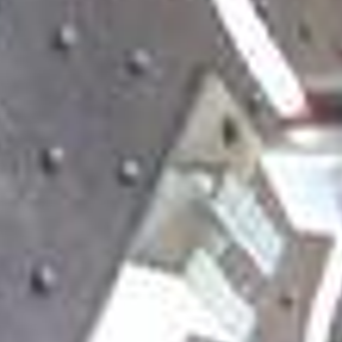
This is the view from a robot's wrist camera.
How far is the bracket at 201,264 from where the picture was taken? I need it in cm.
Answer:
17.7 centimetres
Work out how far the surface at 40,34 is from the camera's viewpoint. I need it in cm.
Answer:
17.4 centimetres
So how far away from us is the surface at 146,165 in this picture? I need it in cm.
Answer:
19.6 centimetres
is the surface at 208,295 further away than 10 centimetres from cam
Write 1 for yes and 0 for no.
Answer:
1
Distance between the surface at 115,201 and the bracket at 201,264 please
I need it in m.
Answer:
0.030 metres
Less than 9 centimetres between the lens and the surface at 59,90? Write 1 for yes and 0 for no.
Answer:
0
